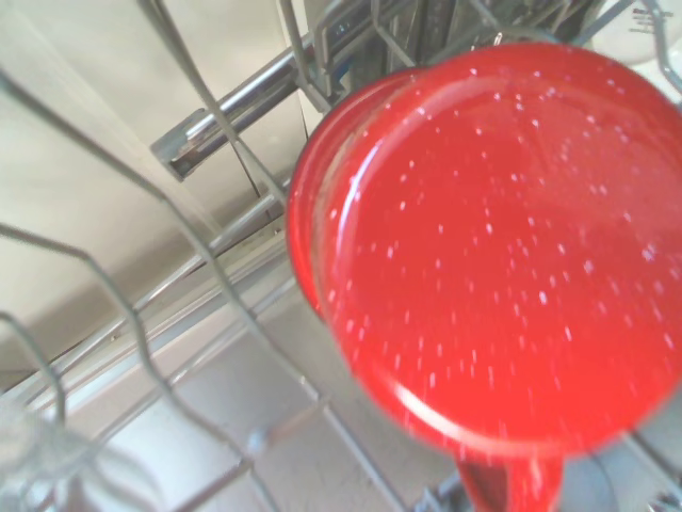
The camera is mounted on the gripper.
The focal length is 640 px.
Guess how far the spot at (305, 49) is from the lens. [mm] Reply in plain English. It's about 247 mm away.
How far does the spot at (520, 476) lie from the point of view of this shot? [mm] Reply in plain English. The spot at (520, 476) sits about 135 mm away.
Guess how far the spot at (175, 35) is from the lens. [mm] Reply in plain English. About 321 mm from the camera.
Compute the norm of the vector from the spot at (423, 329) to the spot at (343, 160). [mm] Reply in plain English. About 35 mm, straight-line.
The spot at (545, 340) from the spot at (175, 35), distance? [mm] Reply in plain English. ~267 mm
